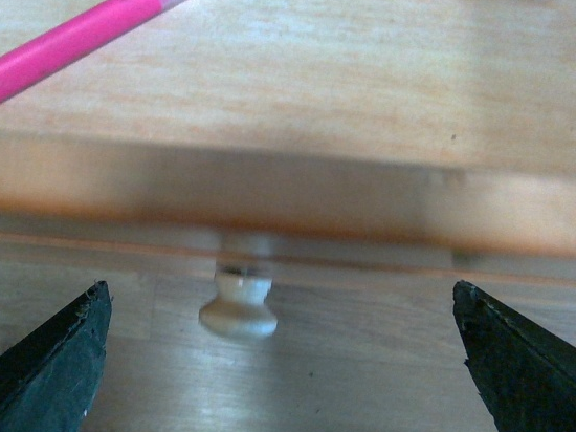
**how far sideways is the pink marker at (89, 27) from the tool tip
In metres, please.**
0.07 m left

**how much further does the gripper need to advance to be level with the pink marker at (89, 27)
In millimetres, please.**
approximately 116 mm

